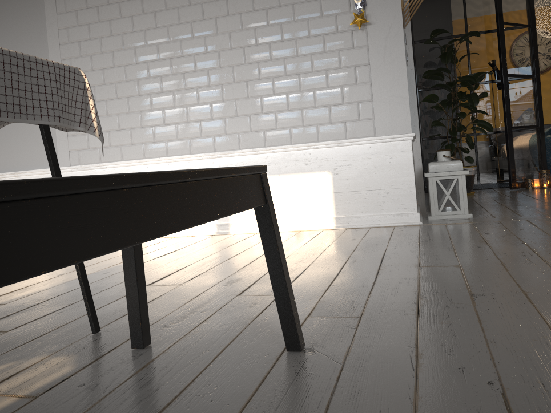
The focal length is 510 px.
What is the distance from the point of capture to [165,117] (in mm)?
3714

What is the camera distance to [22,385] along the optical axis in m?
1.20

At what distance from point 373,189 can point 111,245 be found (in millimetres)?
2908

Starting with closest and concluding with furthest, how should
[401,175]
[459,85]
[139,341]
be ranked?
[139,341], [401,175], [459,85]

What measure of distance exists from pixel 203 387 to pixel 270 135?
8.41 ft

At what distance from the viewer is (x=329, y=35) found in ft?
10.9

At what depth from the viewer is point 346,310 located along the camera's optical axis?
5.09 feet

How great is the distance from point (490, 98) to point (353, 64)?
306 cm

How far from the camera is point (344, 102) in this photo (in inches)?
132

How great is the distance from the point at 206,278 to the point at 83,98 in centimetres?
101

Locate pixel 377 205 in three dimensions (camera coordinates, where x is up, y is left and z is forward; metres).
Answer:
(0.01, -0.68, 3.37)

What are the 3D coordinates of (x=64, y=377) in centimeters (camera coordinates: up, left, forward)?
(-40, 49, 122)

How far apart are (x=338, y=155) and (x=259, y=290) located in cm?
171

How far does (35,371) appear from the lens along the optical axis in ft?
4.20

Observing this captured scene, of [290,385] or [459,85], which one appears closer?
[290,385]

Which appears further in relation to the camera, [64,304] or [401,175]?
[401,175]

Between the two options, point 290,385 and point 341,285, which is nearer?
point 290,385

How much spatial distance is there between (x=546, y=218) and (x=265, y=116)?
191 cm

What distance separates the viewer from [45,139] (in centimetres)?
136

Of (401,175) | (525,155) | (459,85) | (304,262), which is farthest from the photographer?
(459,85)

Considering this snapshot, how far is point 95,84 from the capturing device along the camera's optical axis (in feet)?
12.6

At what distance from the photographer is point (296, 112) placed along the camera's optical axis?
11.3 ft

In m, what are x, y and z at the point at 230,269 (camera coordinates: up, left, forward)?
(-0.29, 0.20, 2.35)
